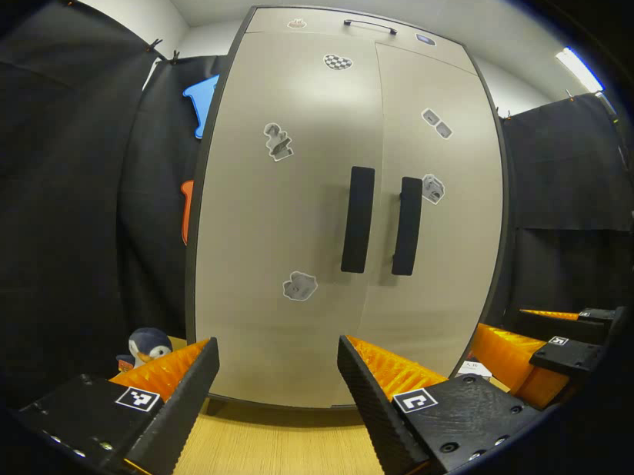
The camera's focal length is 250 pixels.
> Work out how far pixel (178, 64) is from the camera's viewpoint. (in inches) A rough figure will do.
33
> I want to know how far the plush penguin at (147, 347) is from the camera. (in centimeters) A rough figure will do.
40
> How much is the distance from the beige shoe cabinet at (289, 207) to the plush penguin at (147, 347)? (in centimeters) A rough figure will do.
47
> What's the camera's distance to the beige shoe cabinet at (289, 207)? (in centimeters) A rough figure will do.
34
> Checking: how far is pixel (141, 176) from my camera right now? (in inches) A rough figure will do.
32
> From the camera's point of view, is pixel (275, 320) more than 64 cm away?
Nope
